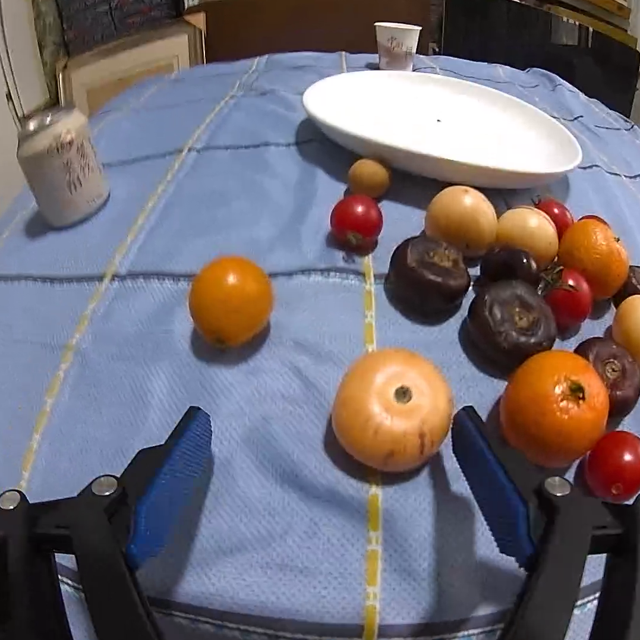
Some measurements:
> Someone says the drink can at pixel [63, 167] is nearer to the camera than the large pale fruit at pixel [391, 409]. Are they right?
no
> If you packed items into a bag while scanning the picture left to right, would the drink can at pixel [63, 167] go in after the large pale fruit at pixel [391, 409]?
no
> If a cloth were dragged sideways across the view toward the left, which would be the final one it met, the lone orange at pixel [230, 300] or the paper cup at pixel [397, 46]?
the lone orange
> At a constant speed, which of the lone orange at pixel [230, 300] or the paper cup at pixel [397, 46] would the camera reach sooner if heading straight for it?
the lone orange
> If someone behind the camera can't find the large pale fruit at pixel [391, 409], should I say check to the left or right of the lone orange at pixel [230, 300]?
right
